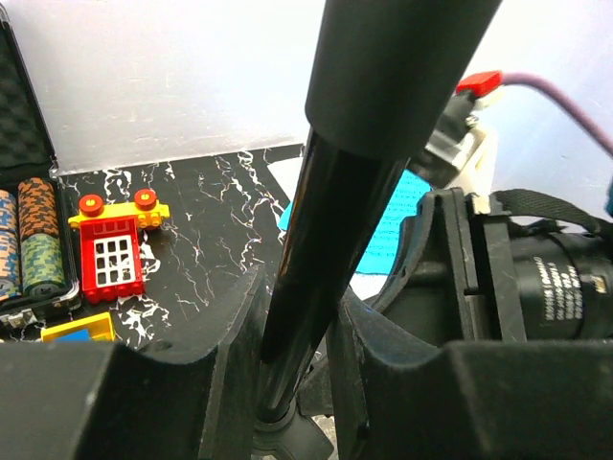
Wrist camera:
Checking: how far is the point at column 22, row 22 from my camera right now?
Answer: Around 42.1 centimeters
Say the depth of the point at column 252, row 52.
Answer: Around 56.6 centimeters
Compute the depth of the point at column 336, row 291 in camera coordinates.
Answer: Around 9.8 centimeters
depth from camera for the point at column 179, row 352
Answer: Around 6.9 centimeters
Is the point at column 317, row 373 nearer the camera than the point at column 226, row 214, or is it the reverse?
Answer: The point at column 317, row 373
